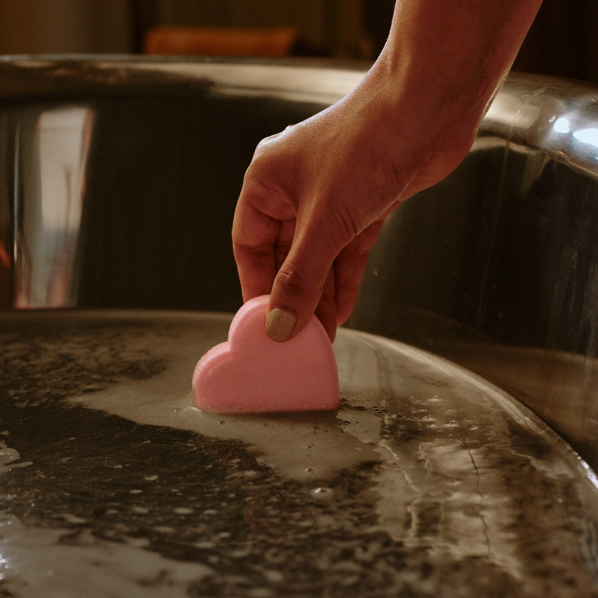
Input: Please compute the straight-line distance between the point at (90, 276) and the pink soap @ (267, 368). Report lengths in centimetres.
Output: 22.1 centimetres.
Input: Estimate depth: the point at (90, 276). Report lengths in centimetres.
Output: 81.4 centimetres.
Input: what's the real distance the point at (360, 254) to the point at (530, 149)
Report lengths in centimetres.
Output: 11.0 centimetres.
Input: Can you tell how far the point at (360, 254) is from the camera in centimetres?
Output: 70.4 centimetres.
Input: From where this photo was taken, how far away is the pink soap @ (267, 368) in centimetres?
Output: 63.5 centimetres.
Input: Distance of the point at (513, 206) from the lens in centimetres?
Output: 68.7 centimetres.
